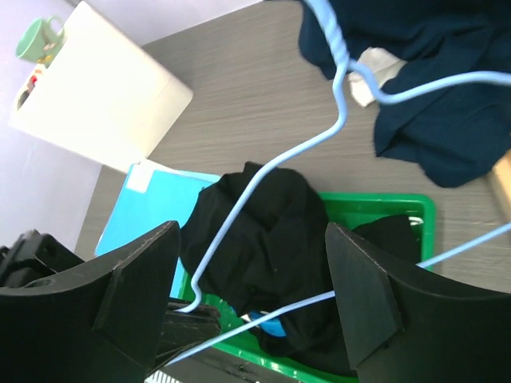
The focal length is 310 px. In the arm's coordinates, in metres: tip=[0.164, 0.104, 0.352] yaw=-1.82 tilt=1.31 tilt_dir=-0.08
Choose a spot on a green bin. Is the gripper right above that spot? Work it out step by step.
Green bin: pixel (352, 211)
Where the gripper would land: (390, 287)
Offset right in the picture: about -0.034 m
Offset up in the picture: about 0.109 m
Picture right, in the arm's axes = (cos(yaw), sin(yaw)) = (cos(-1.82), sin(-1.82)) = (-0.247, -0.969)
Picture up, in the arm's axes = (-sin(yaw), cos(yaw)) = (0.969, -0.247)
Move = offset right * picture right + offset up * picture up = -0.034 * (-0.247, -0.969) + 0.109 * (0.969, -0.247) = (0.114, 0.006) m
Goal = tip + move = (0.164, 0.104) + (0.114, 0.006) = (0.278, 0.110) m
Length of the move = sqrt(0.114^2 + 0.006^2) = 0.114 m
Lined up (within 0.02 m)? 0.114 >= 0.02, so no
